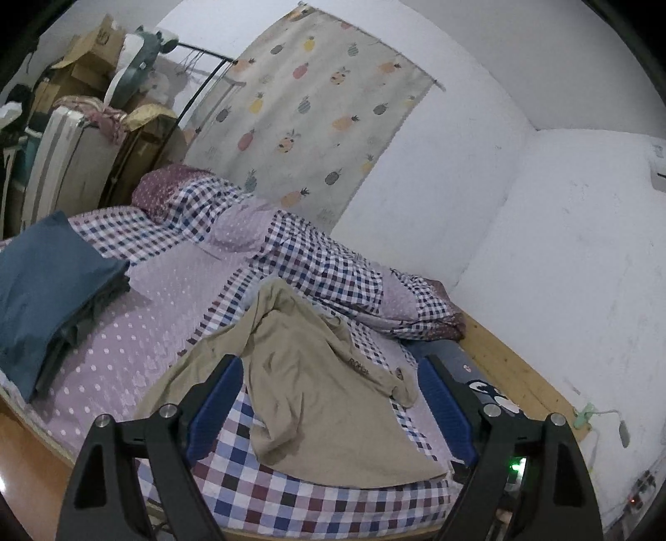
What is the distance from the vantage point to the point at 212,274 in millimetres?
787

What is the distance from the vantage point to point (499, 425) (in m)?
0.059

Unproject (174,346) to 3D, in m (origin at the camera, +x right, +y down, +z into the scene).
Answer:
(-0.282, 0.106, 0.405)

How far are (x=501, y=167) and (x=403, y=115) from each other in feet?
3.112

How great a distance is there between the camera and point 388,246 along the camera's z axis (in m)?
1.654

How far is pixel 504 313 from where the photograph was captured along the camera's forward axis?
1.314 m

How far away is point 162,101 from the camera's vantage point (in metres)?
1.019

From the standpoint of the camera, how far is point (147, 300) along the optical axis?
45.9cm

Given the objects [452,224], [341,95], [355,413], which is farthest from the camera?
[452,224]

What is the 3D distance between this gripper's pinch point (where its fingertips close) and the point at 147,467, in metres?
0.336

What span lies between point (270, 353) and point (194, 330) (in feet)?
0.583

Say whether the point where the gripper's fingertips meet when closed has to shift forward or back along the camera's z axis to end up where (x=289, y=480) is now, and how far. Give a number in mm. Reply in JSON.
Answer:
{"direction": "forward", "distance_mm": 196}

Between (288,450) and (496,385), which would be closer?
(288,450)

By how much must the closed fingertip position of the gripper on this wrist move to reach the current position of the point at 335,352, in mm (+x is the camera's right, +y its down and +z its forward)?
(22, 154, 614)

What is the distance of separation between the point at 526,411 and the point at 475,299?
35.40 inches

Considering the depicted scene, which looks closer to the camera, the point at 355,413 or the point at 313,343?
the point at 355,413

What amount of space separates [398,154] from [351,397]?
4.790ft

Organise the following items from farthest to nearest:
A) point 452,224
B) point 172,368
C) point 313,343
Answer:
point 452,224 > point 313,343 > point 172,368

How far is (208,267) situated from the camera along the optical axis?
81.3 cm

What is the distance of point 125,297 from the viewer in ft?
1.334

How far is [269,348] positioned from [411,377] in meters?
0.719

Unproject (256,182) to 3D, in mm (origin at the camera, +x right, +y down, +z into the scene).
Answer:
(-422, -625, 1384)

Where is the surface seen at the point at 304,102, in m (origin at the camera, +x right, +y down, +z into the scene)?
(-0.138, -1.124, 1.248)

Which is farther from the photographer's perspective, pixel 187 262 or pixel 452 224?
pixel 452 224

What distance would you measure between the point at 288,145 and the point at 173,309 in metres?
1.219

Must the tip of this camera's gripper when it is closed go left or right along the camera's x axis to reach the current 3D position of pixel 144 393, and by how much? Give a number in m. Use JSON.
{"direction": "left", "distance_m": 0.274}

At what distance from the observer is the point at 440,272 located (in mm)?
1774
